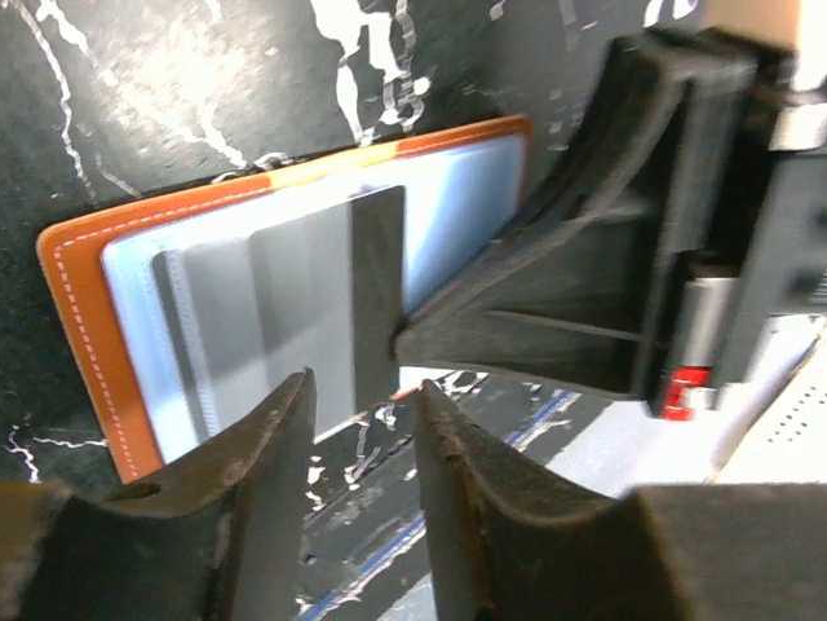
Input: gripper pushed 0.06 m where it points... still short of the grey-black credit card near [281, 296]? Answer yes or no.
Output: No.
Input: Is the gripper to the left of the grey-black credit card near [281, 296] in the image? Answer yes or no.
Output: No.
